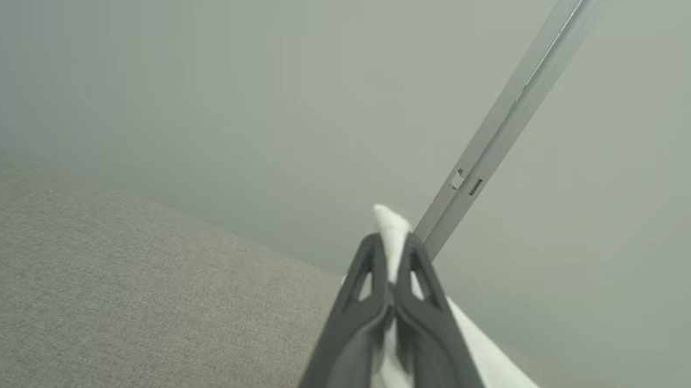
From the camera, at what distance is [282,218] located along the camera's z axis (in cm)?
66.3

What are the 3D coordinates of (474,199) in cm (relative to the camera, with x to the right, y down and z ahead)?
(20.0, 0.8, 64.5)

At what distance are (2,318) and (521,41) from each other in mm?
607

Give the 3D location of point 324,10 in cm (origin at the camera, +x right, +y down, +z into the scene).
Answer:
(-2.5, -23.3, 56.2)

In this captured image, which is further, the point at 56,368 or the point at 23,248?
the point at 23,248

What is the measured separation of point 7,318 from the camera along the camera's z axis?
246 millimetres

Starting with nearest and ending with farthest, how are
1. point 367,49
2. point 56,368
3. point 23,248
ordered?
point 56,368, point 23,248, point 367,49

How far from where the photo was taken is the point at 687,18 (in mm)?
538

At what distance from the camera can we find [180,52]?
576 mm

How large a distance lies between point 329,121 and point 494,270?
365mm

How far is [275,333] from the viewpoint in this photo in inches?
13.07

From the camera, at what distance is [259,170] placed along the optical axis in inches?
24.98

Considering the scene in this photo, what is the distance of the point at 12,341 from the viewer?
236 millimetres

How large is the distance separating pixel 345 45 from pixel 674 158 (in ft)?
1.72

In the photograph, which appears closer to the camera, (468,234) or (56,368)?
(56,368)

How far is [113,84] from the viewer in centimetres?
58.7

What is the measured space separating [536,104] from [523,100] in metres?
0.02

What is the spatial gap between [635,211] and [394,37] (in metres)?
0.47

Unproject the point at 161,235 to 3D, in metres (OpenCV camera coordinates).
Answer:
(-0.159, 0.037, 0.379)

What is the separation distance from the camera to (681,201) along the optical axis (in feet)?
2.10

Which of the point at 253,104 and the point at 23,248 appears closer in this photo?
the point at 23,248

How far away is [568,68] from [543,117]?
7.2cm

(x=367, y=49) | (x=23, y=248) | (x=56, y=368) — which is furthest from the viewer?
(x=367, y=49)
